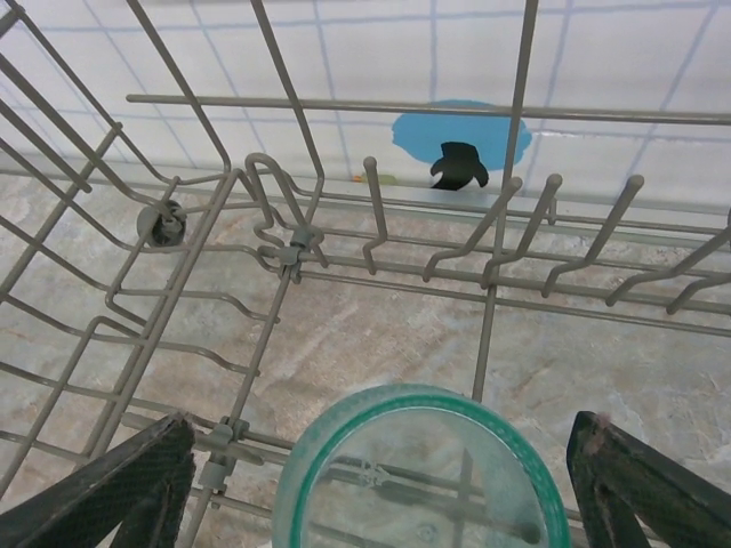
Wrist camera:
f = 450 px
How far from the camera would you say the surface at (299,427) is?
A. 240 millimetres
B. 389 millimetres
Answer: A
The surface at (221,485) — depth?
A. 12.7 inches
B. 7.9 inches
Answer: B
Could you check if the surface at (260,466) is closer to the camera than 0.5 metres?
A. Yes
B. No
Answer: A
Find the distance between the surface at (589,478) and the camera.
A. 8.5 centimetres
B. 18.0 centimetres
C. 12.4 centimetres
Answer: A
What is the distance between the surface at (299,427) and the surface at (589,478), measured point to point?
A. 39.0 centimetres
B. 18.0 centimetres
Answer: B
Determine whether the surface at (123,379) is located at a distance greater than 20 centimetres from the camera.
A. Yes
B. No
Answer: A
